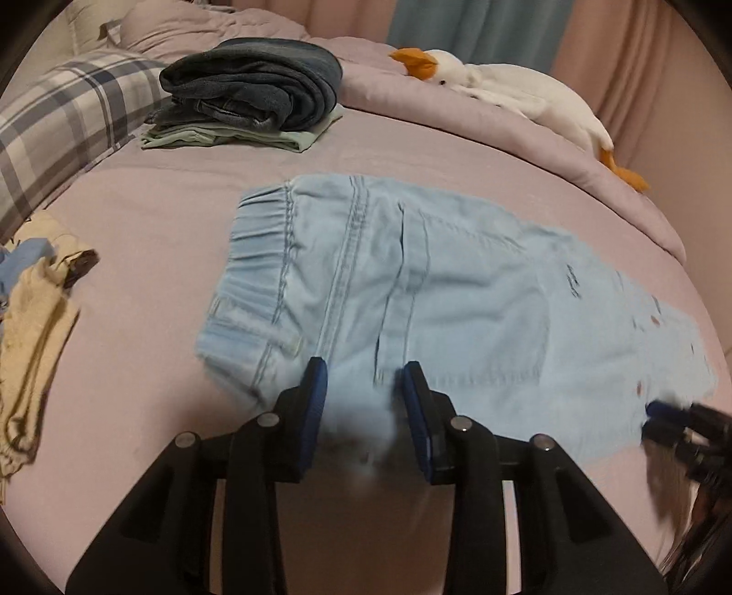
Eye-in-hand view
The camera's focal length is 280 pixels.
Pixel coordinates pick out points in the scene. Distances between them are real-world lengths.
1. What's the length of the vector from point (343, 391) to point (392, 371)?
about 0.022 meters
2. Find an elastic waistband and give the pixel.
(261, 256)
